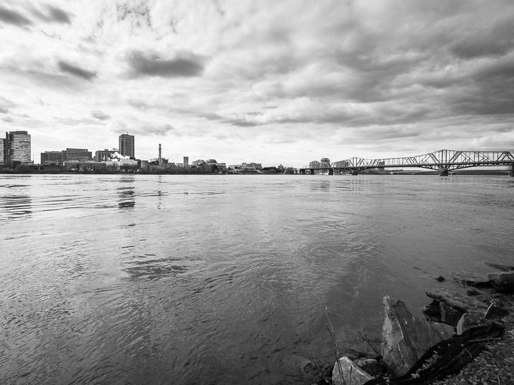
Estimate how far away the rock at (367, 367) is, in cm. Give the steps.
Edges: (357, 358), (383, 373)
Real size ~ 37.7 cm
Size in the image = sqrt((383 - 357)**2 + (373 - 358)**2) = 30 px
Focal length ~ 280 px
Depth = focal length * real size / size in the image = 280 * 37.7 / 30 = 351.9 cm
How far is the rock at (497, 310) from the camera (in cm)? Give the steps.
Edges: (485, 313), (508, 313)
Real size ~ 38.3 cm
Size in the image = 508 - 485 = 23 px
Depth = focal length * real size / size in the image = 280 * 38.3 / 23 = 466.3 cm
